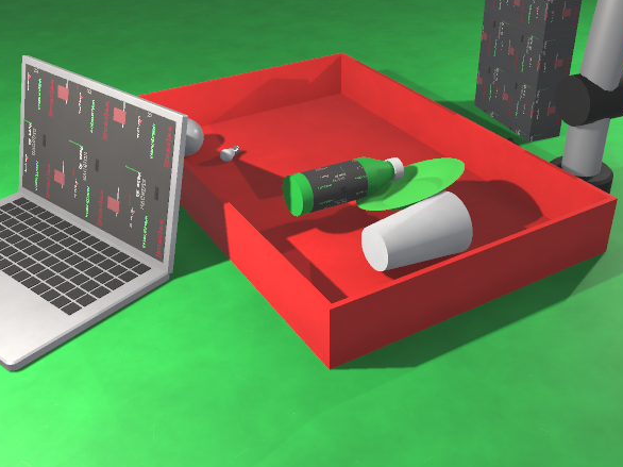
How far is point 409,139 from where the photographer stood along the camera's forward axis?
121.0 centimetres

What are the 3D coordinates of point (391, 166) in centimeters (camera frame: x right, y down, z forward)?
(10.4, -8.7, 100.1)

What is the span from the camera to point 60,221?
99.6cm

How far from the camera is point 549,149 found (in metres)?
1.18

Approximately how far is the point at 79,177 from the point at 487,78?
26.83 inches

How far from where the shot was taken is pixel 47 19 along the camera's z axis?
1765 mm

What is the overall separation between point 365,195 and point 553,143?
39.3 centimetres

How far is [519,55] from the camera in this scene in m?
1.18

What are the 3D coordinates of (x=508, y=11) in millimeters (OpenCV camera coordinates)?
(304, -343, 1180)

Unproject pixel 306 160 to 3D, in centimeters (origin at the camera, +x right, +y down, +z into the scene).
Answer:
(-0.7, -10.9, 115.5)

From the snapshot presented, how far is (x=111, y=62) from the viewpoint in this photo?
60.05 inches

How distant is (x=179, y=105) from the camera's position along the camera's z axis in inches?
48.07

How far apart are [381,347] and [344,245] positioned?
7.49 inches

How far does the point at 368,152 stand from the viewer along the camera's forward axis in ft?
3.85

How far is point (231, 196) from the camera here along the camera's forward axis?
106.5 cm

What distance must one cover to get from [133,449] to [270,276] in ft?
0.77
